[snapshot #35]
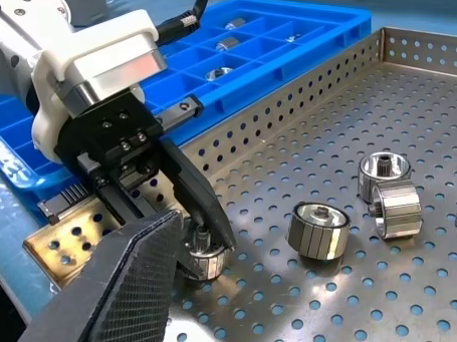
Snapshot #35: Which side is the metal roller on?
Right
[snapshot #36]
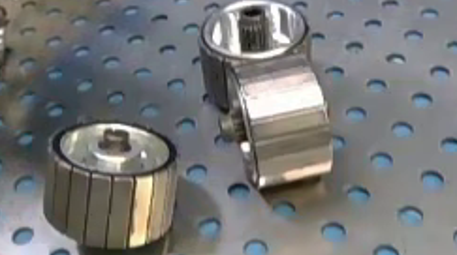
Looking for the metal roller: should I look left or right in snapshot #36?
Left
